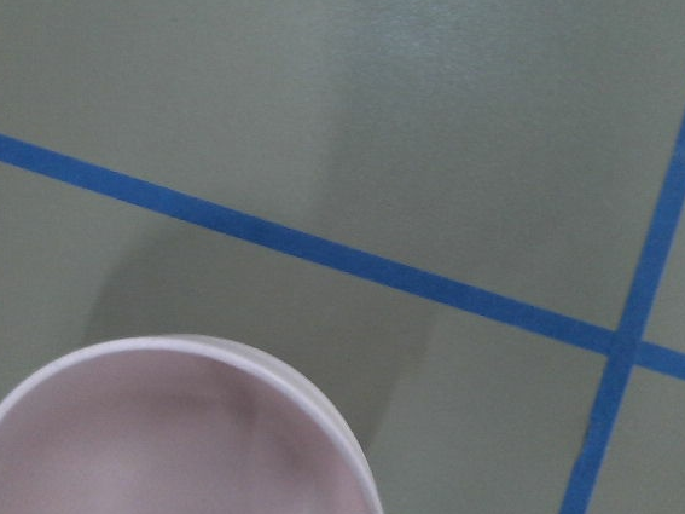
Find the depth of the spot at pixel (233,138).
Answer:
8.4 inches
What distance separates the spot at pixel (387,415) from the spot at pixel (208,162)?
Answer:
4.7 inches
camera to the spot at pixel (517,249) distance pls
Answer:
8.5 inches
